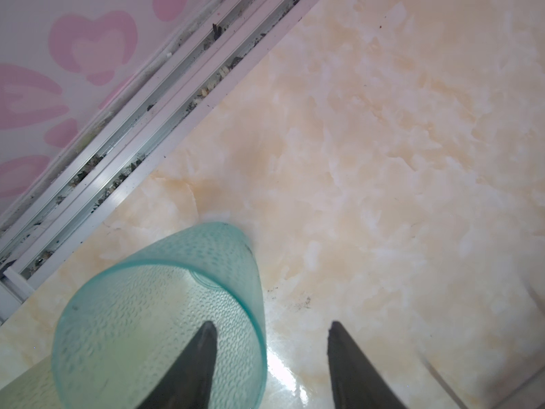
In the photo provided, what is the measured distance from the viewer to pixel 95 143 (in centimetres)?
23.0

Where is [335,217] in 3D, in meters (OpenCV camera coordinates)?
(0.053, 0.011, 0.196)

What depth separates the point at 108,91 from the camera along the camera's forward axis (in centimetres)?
21.1

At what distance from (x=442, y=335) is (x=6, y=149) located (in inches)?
15.90

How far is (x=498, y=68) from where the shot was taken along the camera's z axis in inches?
7.26

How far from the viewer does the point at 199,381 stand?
7.2cm

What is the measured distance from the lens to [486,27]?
0.591 ft

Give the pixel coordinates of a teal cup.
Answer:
[150, 311]

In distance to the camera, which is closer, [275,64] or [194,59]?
[275,64]

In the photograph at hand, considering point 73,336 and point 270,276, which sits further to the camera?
point 270,276

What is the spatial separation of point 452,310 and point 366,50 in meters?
0.225

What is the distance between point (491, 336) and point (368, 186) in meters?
0.180

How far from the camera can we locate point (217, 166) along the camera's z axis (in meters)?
0.187

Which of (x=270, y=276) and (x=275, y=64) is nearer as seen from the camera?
(x=275, y=64)

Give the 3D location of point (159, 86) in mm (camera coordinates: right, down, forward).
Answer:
(-111, -108, 223)

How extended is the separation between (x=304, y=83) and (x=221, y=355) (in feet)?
0.605

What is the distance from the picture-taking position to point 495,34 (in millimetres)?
181

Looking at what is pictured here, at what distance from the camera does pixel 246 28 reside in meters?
0.195
